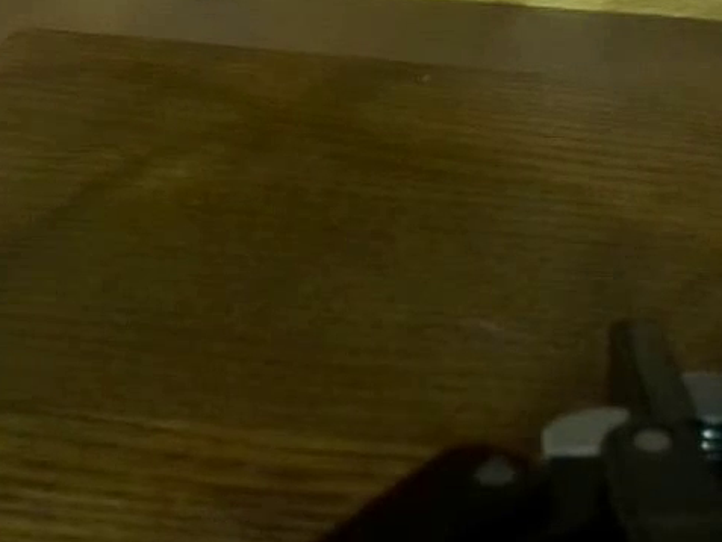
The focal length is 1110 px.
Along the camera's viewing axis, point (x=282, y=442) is 180 mm out.
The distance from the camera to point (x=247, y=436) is 182 mm.
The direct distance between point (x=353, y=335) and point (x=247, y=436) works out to 31 mm.
